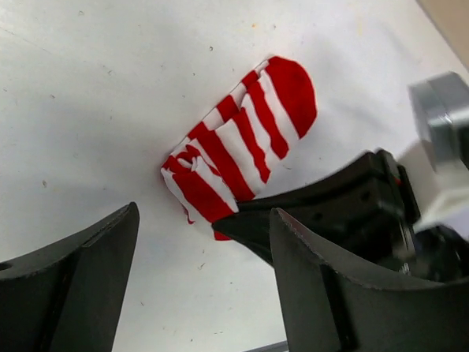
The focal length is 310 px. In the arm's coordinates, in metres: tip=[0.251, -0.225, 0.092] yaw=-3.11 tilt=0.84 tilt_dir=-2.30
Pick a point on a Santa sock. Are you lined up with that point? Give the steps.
Santa sock: pixel (222, 164)
Going straight down, the gripper lands at: (133, 171)
Offset right in the image: about 0.066 m
Offset up in the image: about -0.003 m
Image right, in the arm's axes = (cos(yaw), sin(yaw)) = (cos(-3.11), sin(-3.11)) = (-1.000, -0.032)
Image up, in the arm's axes = (-sin(yaw), cos(yaw)) = (0.032, -1.000)
Move = offset right * image right + offset up * image up = 0.066 * (-1.000, -0.032) + (-0.003) * (0.032, -1.000) = (-0.066, 0.001) m
New position = tip + move = (0.251, -0.225) + (-0.066, 0.001) = (0.185, -0.224) m
Length of the move = sqrt((-0.066)^2 + 0.001^2) = 0.066 m
Lined up (within 0.02 m)? 0.066 >= 0.02, so no
